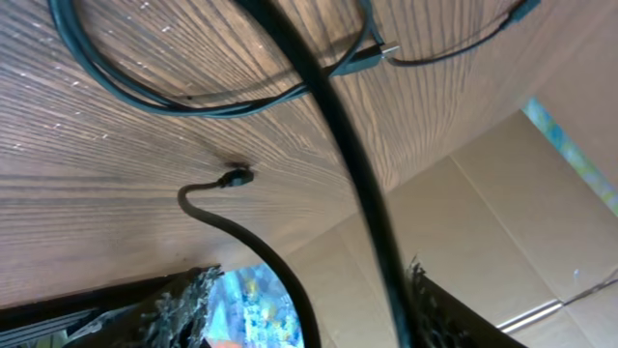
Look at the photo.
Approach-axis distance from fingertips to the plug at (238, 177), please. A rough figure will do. 18 centimetres.
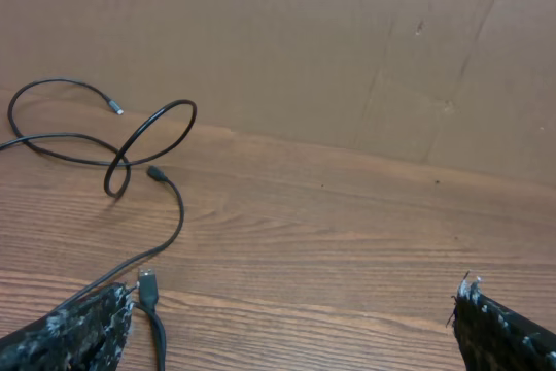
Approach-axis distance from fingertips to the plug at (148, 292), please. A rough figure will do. 14 centimetres.
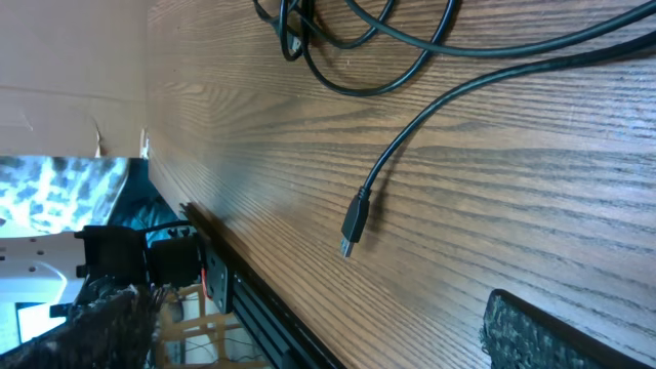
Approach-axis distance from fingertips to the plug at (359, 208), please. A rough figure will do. 12 centimetres.
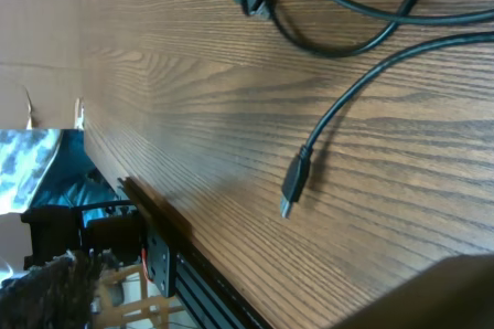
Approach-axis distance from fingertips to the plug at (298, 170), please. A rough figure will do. 14 centimetres.
